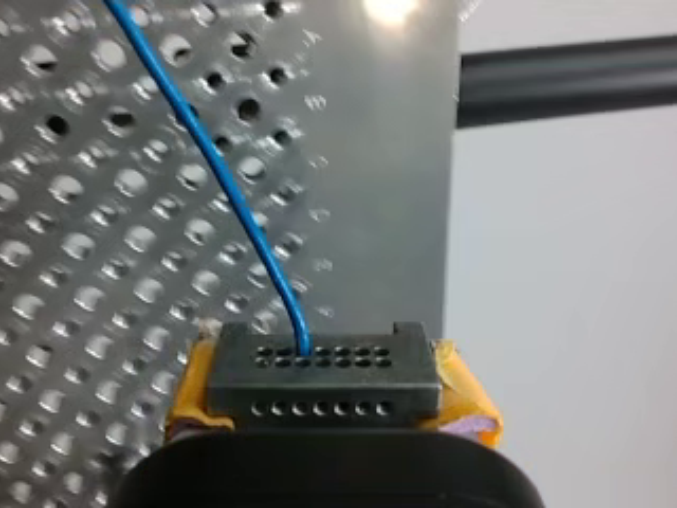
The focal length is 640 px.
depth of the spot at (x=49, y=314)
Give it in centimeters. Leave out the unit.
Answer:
21.8
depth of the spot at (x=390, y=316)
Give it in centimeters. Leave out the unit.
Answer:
25.1
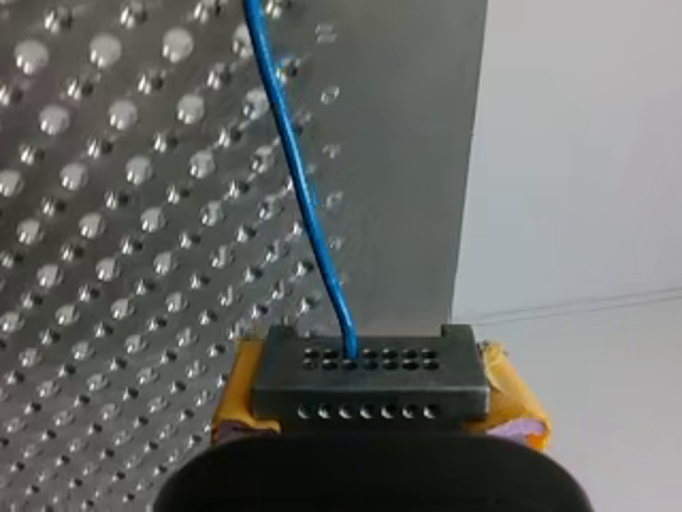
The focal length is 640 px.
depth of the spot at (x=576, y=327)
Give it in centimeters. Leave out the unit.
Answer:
124.0
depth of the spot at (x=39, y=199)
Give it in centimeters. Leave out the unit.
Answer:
21.2
